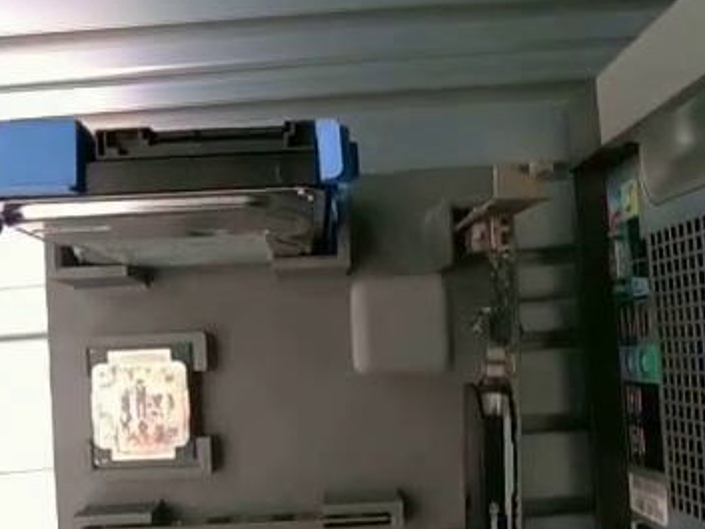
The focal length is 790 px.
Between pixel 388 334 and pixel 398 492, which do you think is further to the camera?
pixel 398 492

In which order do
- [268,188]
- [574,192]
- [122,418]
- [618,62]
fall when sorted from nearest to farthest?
1. [268,188]
2. [618,62]
3. [122,418]
4. [574,192]

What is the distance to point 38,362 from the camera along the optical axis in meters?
0.363

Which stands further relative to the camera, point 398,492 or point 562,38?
point 562,38

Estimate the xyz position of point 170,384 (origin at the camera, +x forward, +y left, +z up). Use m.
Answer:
(0.343, 0.081, -0.053)

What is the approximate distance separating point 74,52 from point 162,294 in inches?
4.89

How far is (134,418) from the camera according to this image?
0.340 metres

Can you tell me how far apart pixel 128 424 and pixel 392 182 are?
0.163 meters

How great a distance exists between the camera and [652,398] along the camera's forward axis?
32.7 centimetres

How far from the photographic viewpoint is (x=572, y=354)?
376 mm

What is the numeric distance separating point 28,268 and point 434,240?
0.189 metres

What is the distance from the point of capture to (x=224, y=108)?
38.1cm

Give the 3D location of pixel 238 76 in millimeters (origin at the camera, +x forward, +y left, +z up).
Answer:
(383, 54, 88)

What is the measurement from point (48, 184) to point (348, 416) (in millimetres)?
188

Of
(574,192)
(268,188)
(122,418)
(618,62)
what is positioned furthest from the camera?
(574,192)

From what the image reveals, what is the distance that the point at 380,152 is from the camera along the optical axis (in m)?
0.382

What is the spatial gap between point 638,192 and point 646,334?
5.9 cm

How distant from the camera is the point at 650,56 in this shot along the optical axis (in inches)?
11.07

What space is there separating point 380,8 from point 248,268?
0.460ft

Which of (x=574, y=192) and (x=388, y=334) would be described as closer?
(x=388, y=334)

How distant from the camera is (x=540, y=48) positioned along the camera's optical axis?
0.391 meters

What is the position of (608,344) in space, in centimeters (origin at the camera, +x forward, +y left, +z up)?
(35.9, -11.6, -3.7)

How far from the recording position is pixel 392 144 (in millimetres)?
382
